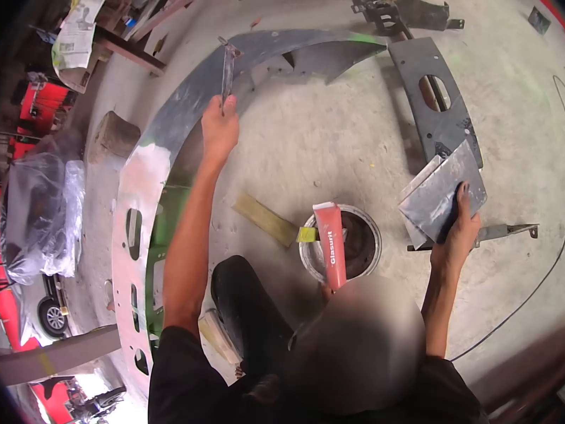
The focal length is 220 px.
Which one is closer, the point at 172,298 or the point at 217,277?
the point at 172,298

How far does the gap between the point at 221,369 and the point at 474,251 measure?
3.489 ft

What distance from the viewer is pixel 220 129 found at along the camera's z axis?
1.070 feet

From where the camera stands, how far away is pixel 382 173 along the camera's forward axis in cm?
57.6

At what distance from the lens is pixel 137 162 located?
494 millimetres

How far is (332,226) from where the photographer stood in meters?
0.40

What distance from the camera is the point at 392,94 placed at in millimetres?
564

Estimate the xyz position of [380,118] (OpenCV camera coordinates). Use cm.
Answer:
(29.8, -29.0, 58.0)

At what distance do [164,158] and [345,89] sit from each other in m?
0.59

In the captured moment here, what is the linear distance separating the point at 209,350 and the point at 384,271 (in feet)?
2.48

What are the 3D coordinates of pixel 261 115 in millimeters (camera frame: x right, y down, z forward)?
(-75, -336, 709)

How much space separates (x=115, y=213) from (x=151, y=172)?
20.7 cm

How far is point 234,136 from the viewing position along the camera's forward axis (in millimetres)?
344

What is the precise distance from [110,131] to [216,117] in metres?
0.93

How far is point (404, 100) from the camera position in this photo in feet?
1.81

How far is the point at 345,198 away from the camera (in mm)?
600

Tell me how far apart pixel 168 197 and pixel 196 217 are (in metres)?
0.50

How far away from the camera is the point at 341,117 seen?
0.62 meters

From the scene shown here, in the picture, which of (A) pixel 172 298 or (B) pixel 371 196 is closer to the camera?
(A) pixel 172 298

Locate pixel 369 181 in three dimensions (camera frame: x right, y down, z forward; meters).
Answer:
(0.245, -0.087, 0.581)
